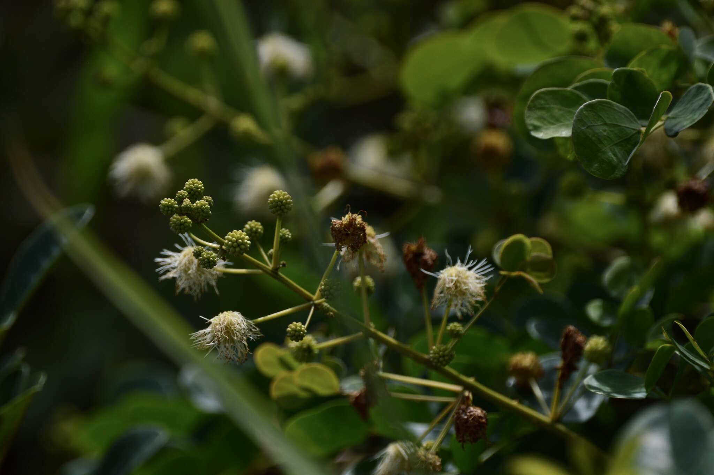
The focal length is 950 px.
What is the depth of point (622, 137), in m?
0.216
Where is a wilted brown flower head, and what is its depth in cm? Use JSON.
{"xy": [570, 351], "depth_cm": 22.6}
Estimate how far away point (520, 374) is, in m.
0.239
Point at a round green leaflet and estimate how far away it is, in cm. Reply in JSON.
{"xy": [605, 138], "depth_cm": 21.4}
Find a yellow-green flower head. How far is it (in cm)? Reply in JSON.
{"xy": [461, 284], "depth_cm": 22.2}
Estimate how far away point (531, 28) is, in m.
0.287
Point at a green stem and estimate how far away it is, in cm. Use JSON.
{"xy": [427, 318], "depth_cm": 21.9}
